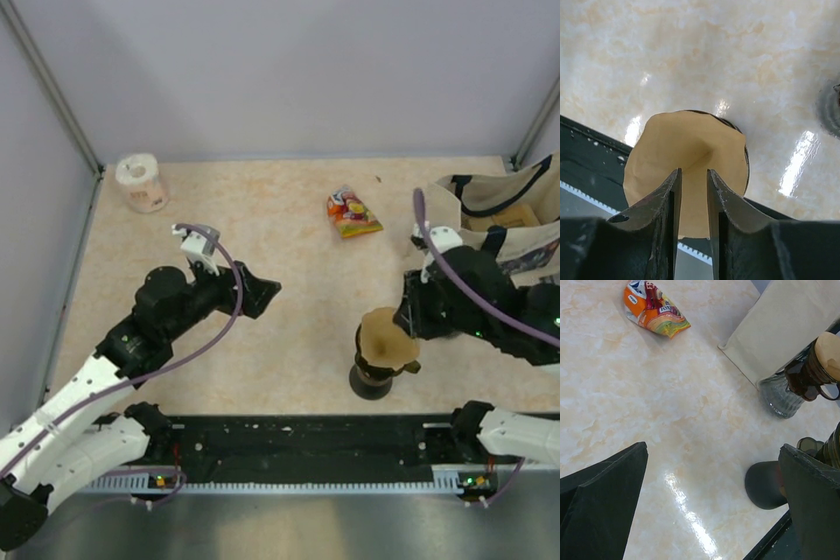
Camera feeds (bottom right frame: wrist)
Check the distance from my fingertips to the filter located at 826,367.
approx 33.1 centimeters

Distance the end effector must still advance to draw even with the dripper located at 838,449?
6.4 centimeters forward.

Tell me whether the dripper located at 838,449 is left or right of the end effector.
From what I can see, right.

